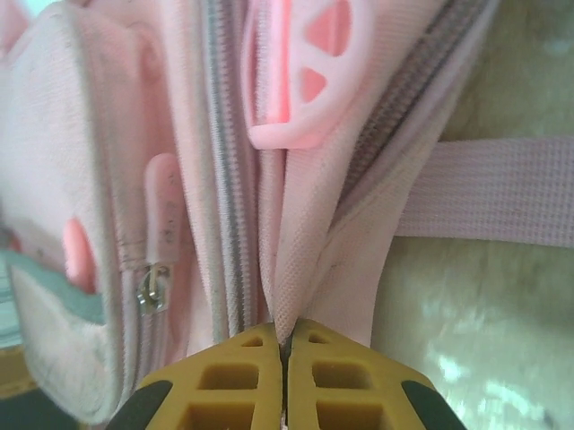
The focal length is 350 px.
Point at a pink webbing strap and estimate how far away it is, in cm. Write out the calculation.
Location: (484, 192)
Endpoints: (484, 140), (484, 239)
Apparent size = 239 - 140 = 99 px
Physical size ≈ 2.5 cm
Depth = focal length × physical size / apparent size = 350 × 2.5 / 99 = 8.8 cm
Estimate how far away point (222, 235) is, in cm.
9.0
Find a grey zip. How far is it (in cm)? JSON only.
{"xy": [225, 179], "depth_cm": 8.5}
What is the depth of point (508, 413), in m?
0.092
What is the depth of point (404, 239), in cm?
10.5
